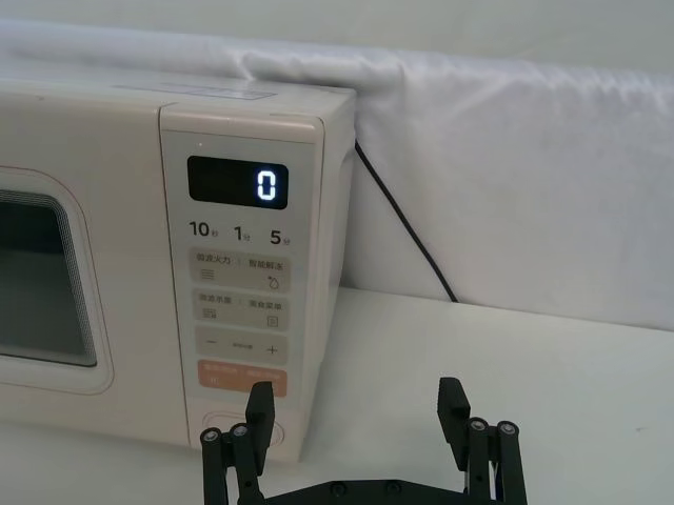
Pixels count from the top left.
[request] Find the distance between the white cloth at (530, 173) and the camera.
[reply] approx. 18.7 in
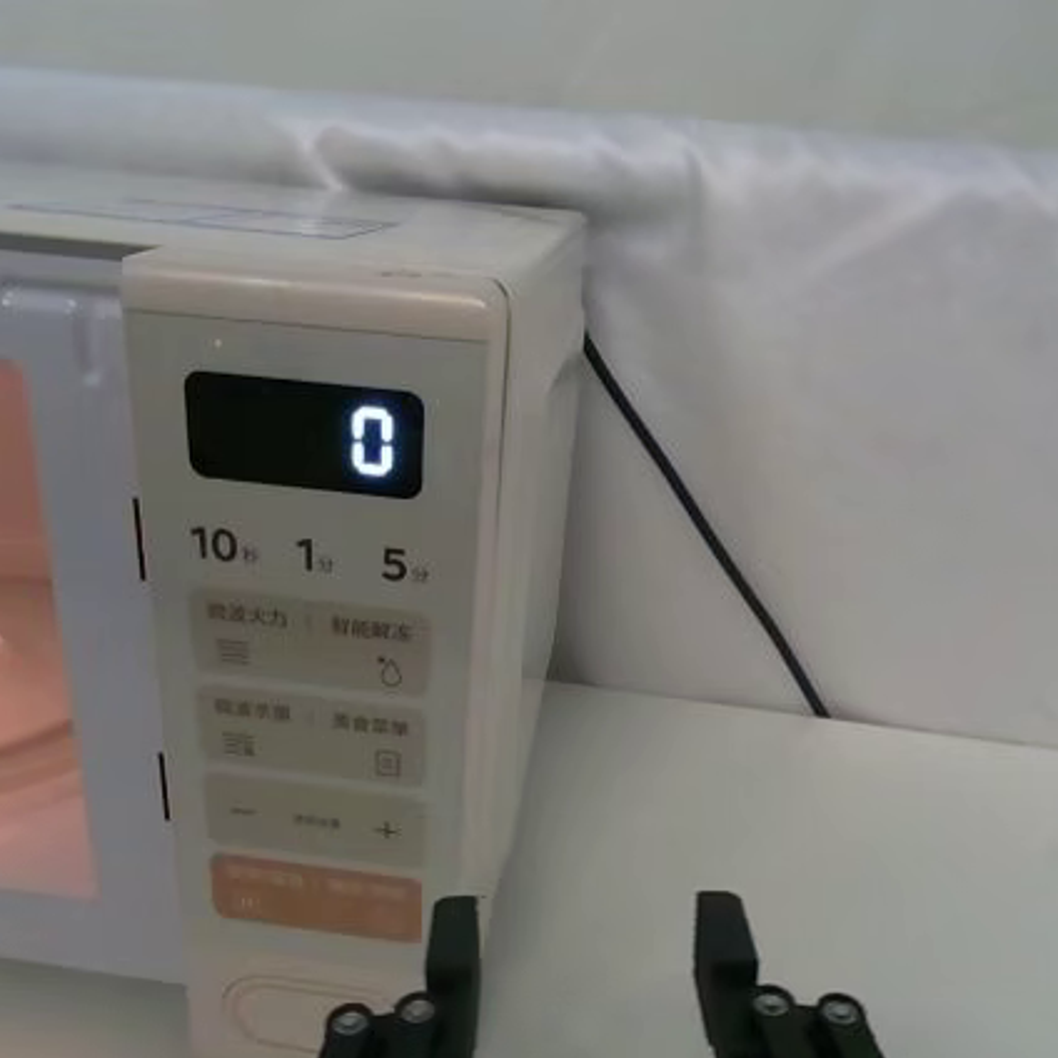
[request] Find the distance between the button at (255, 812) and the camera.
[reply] approx. 10.4 in
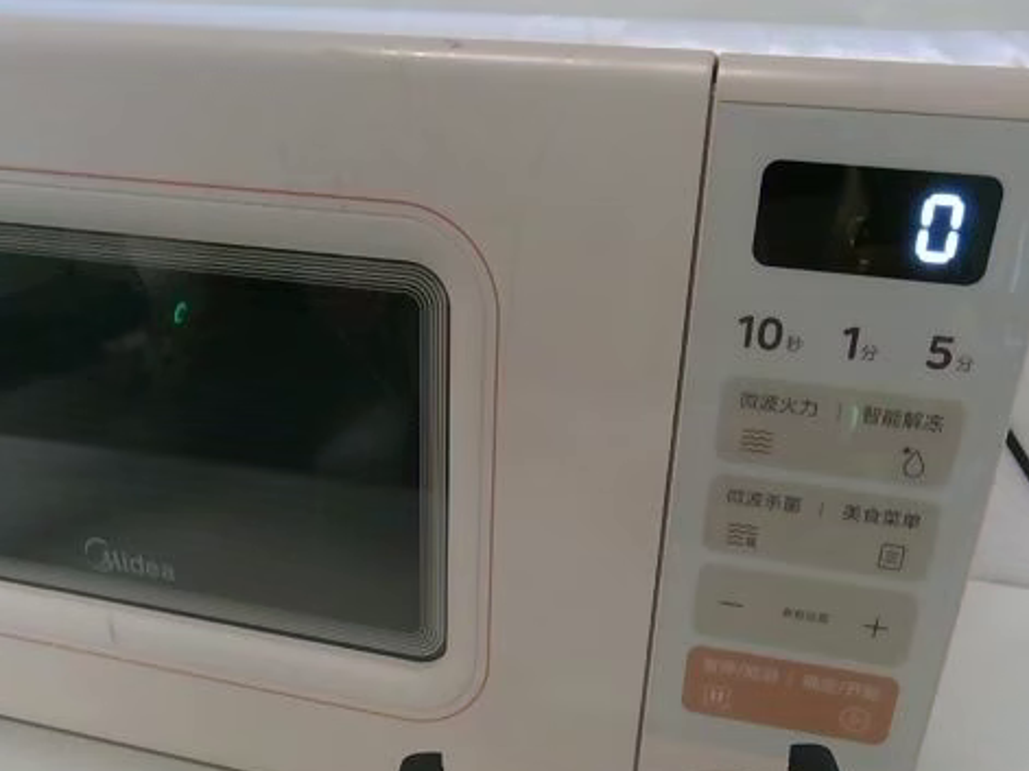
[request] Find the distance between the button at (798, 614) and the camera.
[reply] approx. 9.5 in
